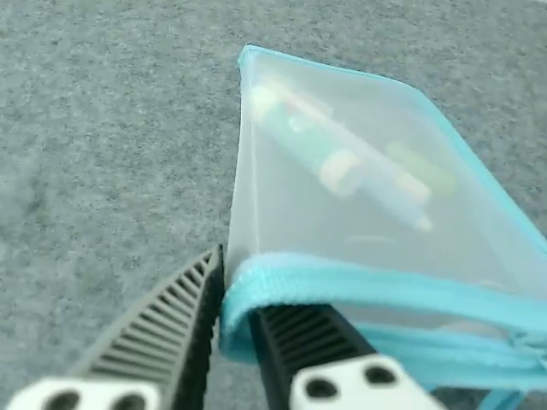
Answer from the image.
| the surface at (518, 30) z-depth | 0.33 m |
| range delta the surface at (294, 81) minus the pouch at (342, 222) | 0.05 m |
| the surface at (484, 102) vs the surface at (113, 106) nearer | the surface at (113, 106) |
| closer to viewer the surface at (173, 370) vs the surface at (195, 55) | the surface at (173, 370) |
